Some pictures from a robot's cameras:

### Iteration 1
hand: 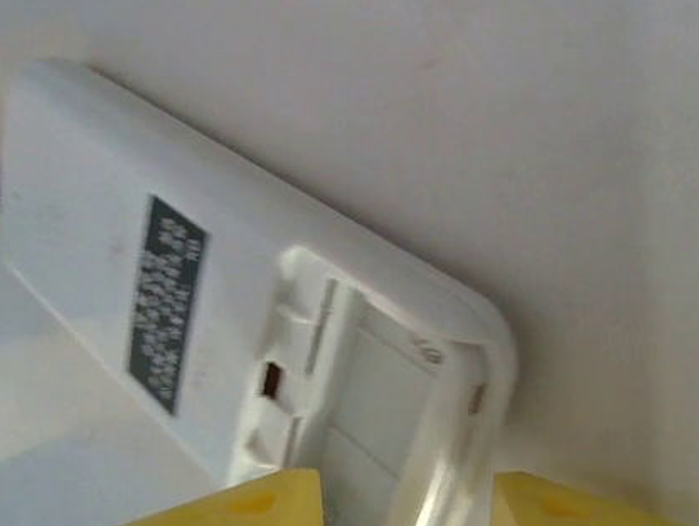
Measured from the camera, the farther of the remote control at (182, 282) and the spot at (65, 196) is the spot at (65, 196).
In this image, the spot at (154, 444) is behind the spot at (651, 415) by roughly 8.3 centimeters.

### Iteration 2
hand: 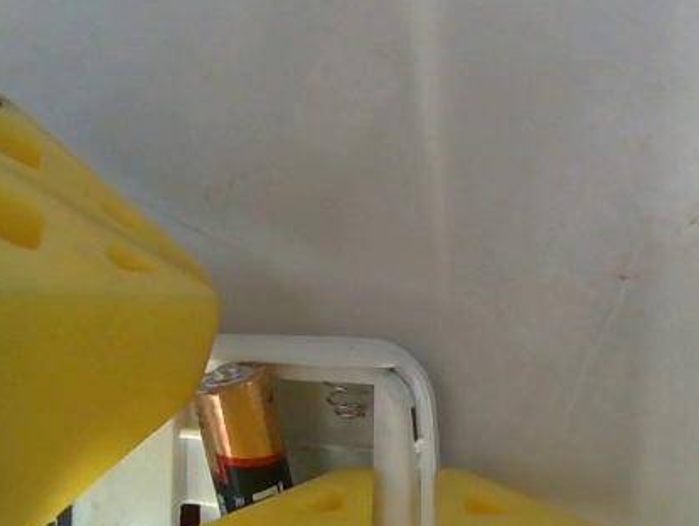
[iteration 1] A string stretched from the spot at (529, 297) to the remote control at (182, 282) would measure 5.8 centimeters.
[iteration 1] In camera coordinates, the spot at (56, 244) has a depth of 14.4 centimeters.

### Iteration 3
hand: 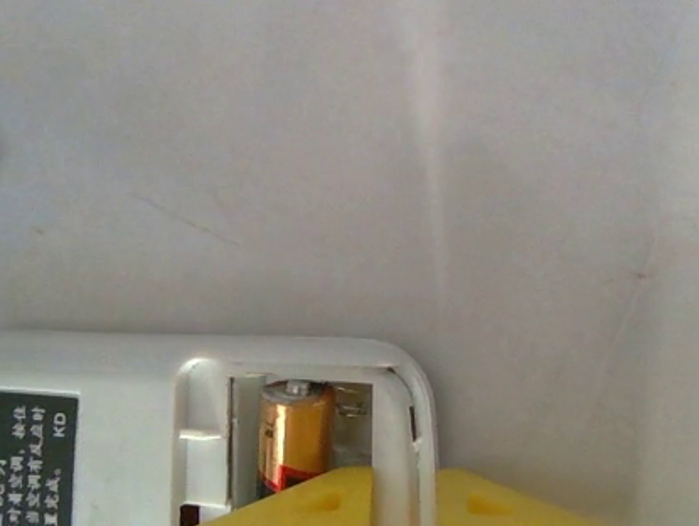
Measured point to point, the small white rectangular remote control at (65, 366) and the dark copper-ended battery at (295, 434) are 3.8 centimeters apart.

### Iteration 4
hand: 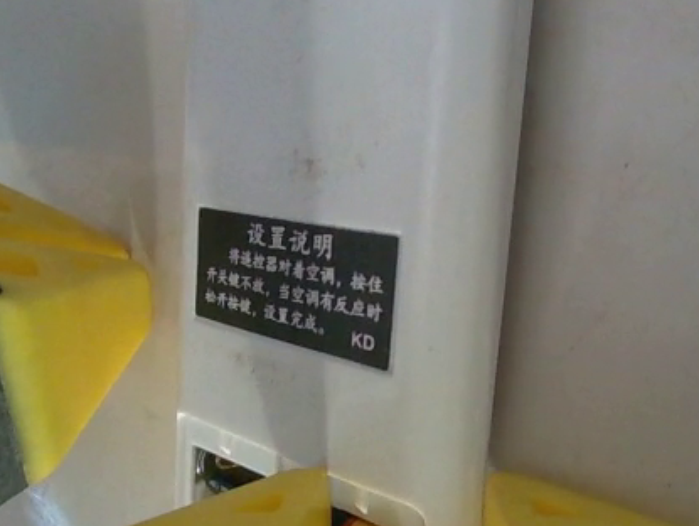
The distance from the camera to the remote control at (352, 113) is 8.5 centimeters.

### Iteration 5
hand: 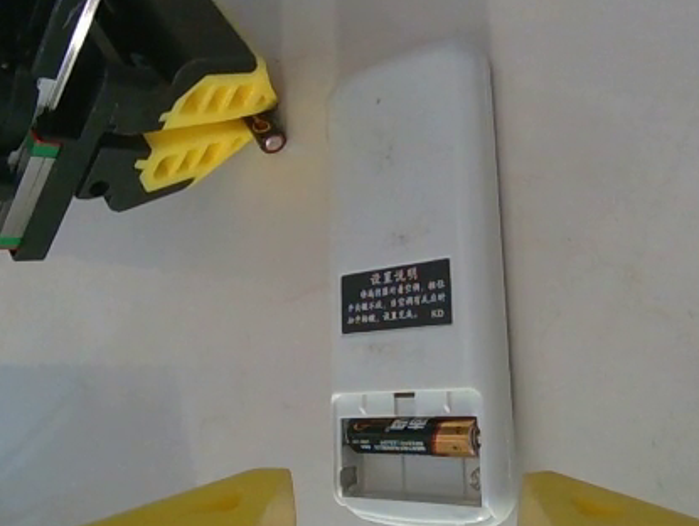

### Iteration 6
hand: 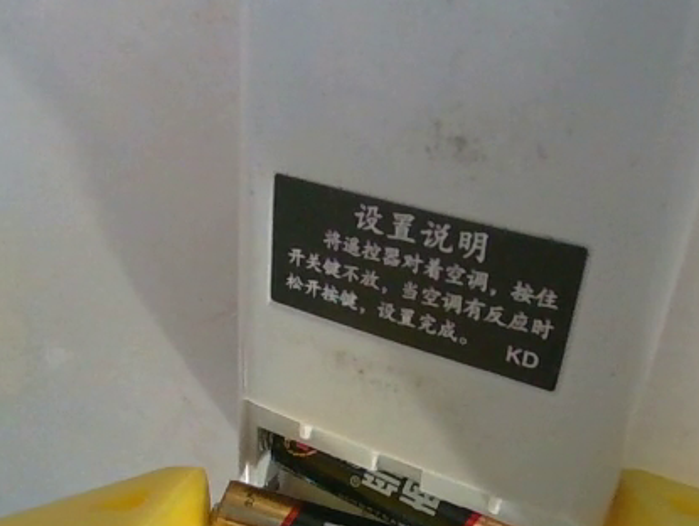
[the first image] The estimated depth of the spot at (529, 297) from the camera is 9.1 centimeters.
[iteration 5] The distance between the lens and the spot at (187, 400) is 26.0 centimeters.
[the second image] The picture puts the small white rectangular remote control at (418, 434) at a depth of 9.0 centimeters.
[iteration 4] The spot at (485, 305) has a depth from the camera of 8.0 centimeters.
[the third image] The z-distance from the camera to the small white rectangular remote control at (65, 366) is 10.0 centimeters.
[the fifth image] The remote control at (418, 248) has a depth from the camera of 17.7 centimeters.
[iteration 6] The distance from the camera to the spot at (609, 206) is 6.3 centimeters.
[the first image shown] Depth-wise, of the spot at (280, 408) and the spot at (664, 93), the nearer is the spot at (664, 93).
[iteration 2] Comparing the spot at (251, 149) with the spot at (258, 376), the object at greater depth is the spot at (251, 149).
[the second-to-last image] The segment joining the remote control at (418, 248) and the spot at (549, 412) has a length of 5.4 centimeters.
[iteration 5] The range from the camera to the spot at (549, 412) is 16.6 centimeters.
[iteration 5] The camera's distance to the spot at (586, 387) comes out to 16.0 centimeters.
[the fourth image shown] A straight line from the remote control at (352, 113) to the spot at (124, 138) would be 7.7 centimeters long.
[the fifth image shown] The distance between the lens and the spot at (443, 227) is 17.2 centimeters.
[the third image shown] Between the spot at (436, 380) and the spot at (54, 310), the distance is 8.2 centimeters.
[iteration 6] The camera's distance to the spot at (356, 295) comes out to 7.9 centimeters.
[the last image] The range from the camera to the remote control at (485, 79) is 6.5 centimeters.
